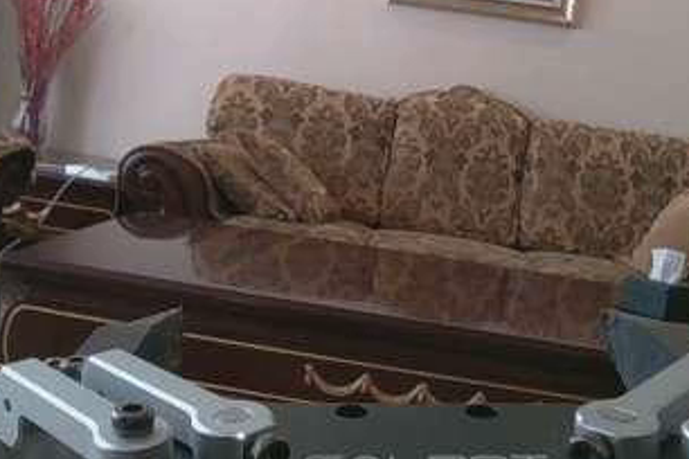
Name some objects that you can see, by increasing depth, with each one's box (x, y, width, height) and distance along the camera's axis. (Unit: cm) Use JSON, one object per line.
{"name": "patterned cushion", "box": [223, 130, 115, 93], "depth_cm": 310.3}
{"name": "patterned cushion", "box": [381, 86, 150, 159], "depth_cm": 349.3}
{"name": "patterned cushion", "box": [207, 74, 187, 151], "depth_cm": 352.6}

